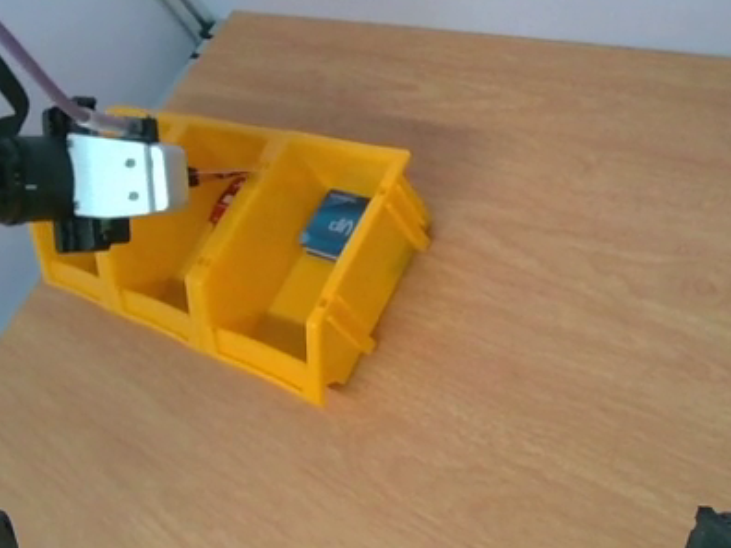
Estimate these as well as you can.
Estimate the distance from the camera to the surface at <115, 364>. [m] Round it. 0.64m
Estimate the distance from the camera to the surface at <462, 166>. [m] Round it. 0.58m
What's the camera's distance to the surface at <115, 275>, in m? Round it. 0.61m
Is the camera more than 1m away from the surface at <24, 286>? no
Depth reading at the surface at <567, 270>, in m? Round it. 0.49m
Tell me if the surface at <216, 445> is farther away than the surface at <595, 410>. yes
